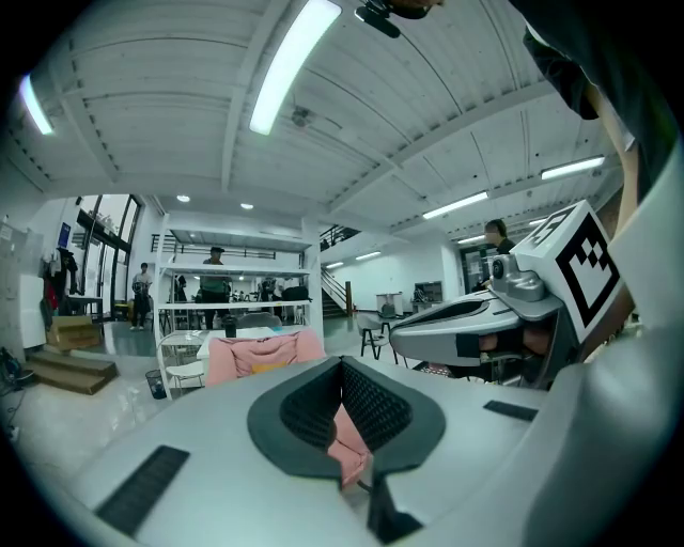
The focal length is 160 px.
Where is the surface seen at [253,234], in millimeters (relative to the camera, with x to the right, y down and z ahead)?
(-1082, -498, 1809)

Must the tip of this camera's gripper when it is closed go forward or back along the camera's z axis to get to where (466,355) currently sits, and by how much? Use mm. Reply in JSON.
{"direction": "back", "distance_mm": 26}

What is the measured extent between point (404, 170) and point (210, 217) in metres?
3.46

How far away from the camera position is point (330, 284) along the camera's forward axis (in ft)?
16.56

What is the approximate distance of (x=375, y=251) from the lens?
535.0 cm

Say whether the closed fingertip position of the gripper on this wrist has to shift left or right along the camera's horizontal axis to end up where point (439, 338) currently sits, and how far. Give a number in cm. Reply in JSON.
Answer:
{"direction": "right", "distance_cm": 5.5}

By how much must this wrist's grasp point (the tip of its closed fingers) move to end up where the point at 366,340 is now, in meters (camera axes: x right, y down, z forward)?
(0.321, 0.850, 2.021)

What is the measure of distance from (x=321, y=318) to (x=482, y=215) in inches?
189.41

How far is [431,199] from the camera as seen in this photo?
293.0 centimetres

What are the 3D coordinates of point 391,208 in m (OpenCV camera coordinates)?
(1.104, -1.481, 3.376)

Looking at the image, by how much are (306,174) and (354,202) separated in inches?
46.96

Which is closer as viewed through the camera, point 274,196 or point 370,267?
point 274,196

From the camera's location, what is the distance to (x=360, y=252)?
17.550ft

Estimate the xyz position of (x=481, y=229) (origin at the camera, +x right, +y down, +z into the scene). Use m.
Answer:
(4.317, -1.427, 4.005)

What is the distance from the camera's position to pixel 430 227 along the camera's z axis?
4.32m

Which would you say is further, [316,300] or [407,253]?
[407,253]

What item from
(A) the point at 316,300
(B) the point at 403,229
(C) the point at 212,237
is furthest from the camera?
(B) the point at 403,229

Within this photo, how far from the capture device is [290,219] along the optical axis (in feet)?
10.23

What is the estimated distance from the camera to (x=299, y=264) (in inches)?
106.70

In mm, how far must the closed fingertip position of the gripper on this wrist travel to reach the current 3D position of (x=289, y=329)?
2304

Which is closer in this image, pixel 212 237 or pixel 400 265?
pixel 212 237

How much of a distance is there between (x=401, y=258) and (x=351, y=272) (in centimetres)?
174.3

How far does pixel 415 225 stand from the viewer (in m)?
3.81

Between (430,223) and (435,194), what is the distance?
4.878 ft

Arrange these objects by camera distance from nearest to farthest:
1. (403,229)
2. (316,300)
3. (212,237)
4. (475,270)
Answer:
1. (212,237)
2. (316,300)
3. (403,229)
4. (475,270)

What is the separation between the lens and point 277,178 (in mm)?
2237

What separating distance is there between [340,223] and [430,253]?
2.96 metres
